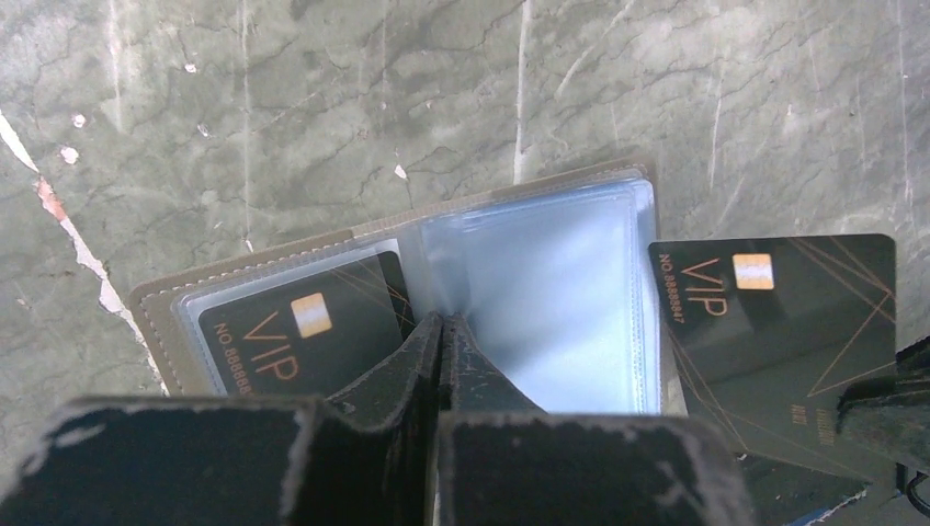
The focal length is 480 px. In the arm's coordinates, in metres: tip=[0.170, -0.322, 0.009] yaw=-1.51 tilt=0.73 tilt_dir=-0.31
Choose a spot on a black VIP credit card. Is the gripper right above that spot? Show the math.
Black VIP credit card: at (302, 334)
Where the gripper would land: (440, 316)
Error right in the image ≈ -0.042 m
Error up in the image ≈ 0.003 m
Image right, in the arm's axes = (cos(yaw), sin(yaw)) = (cos(-1.51), sin(-1.51)) = (0.061, -0.998)
Image up, in the arm's axes = (-sin(yaw), cos(yaw)) = (0.998, 0.061)
Move = error right × image right + error up × image up = -0.042 × (0.061, -0.998) + 0.003 × (0.998, 0.061) = (0.000, 0.042) m
Target = tip + move = (0.170, -0.322) + (0.000, 0.042) = (0.170, -0.280) m
Length of the move = √(0.000² + 0.042²) = 0.042 m
Lined up (within 0.02 m)? 0.042 ≥ 0.02, so no
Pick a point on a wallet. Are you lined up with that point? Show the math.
Wallet: at (275, 322)
Where the gripper would land: (440, 316)
Error right in the image ≈ -0.049 m
Error up in the image ≈ 0.006 m
Image right, in the arm's axes = (cos(yaw), sin(yaw)) = (cos(-1.51), sin(-1.51)) = (0.061, -0.998)
Image up, in the arm's axes = (-sin(yaw), cos(yaw)) = (0.998, 0.061)
Move = error right × image right + error up × image up = -0.049 × (0.061, -0.998) + 0.006 × (0.998, 0.061) = (0.003, 0.049) m
Target = tip + move = (0.170, -0.322) + (0.003, 0.049) = (0.173, -0.273) m
Length of the move = √(0.003² + 0.049²) = 0.049 m
Lined up (within 0.02 m)? 0.049 ≥ 0.02, so no
